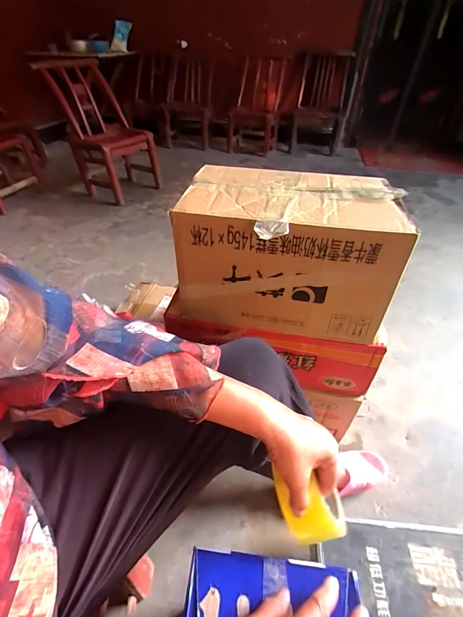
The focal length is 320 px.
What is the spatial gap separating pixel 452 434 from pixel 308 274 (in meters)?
0.609

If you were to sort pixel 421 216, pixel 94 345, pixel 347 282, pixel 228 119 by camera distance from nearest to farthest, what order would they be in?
1. pixel 94 345
2. pixel 347 282
3. pixel 421 216
4. pixel 228 119

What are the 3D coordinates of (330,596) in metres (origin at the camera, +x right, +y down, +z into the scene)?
(0.091, 0.265, 0.292)

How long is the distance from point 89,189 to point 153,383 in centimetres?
184.0

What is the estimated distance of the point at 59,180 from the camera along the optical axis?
6.168 feet

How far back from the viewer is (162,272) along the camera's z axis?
4.158ft

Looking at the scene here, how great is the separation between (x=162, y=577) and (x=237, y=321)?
47.3cm

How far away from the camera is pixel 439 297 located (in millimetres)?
1162

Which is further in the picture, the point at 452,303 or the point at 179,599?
the point at 452,303

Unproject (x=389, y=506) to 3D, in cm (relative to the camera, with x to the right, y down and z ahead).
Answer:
(32.5, 40.8, 65.1)

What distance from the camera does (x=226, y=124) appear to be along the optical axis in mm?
2576

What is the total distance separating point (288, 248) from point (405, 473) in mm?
598

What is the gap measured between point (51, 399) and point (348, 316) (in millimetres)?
407

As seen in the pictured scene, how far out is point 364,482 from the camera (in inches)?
24.90

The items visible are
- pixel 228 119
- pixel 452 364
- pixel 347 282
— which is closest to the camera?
pixel 347 282

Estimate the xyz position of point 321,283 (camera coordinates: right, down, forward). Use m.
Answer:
(0.131, -0.037, 0.464)

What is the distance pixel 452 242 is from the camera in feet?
4.630

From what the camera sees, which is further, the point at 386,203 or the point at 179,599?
the point at 179,599

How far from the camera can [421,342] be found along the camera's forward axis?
3.246ft

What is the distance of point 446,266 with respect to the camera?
4.290 feet

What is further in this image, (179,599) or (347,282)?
(179,599)

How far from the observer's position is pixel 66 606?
0.264 metres

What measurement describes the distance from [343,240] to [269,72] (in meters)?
2.584
